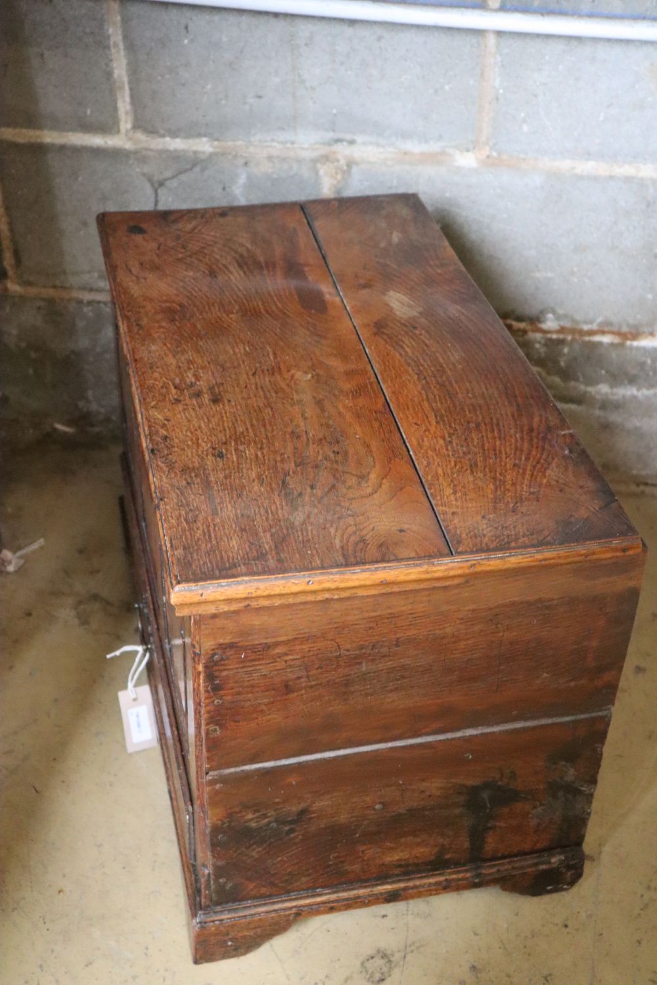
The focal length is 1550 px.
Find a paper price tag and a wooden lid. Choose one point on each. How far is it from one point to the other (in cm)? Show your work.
Paper price tag: at (138, 719), depth ~ 160.4 cm
Wooden lid: at (335, 396), depth ~ 135.2 cm
Difference in the image plane ~ 37.8 cm
Depth difference = 160.4 - 135.2 = 25.2 cm
Distance = sqrt(difference in the image plane**2 + depth difference**2) = sqrt(37.8**2 + 25.2**2) = 45.4 cm
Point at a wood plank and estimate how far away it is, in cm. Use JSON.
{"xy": [416, 661], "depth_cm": 126.3}
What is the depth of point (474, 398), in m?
1.360
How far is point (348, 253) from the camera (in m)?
1.549
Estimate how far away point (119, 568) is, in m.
1.807
